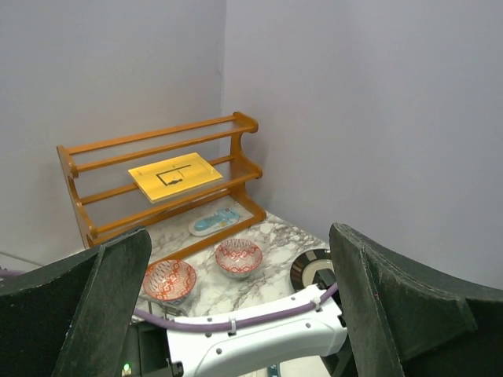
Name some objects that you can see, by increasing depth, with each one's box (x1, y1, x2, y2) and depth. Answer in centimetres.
red patterned bowl: [143, 260, 196, 304], 74.4 cm
yellow board: [128, 152, 222, 203], 82.8 cm
red patterned bowl: [215, 239, 263, 279], 83.0 cm
wooden rack: [57, 112, 266, 258], 99.6 cm

